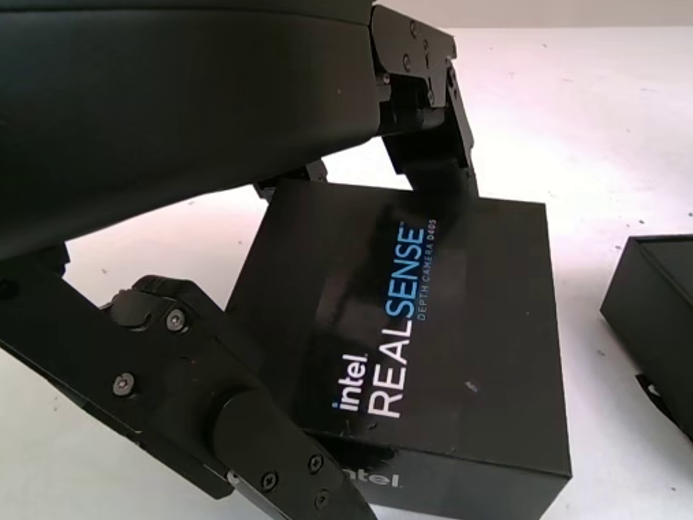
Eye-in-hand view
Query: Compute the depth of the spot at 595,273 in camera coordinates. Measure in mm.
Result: 260
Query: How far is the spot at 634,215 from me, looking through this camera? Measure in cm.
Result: 29.2
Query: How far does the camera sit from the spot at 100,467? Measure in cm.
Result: 18.8
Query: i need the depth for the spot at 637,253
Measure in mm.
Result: 214
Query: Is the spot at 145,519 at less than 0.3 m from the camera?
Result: yes
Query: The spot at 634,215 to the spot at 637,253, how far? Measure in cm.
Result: 9.1
